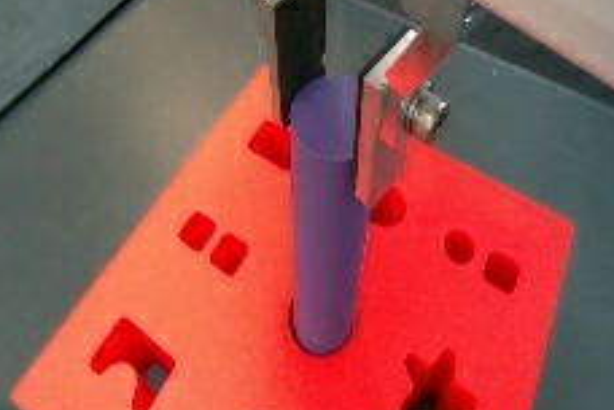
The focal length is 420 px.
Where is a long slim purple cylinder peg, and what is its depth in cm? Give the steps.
Position in the image: (332, 225)
Edges: (295, 216), (368, 215)
Span in the image = √((368 − 295)² + (216 − 215)²) = 73 px
Actual span ≈ 2.8 cm
Depth = focal length × actual span ÷ span in the image = 420 × 2.8 ÷ 73 = 16.1 cm
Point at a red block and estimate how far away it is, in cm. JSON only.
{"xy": [181, 389], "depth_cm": 21.1}
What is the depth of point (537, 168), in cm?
33.0
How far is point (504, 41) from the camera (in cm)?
37.4
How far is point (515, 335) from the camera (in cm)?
21.8
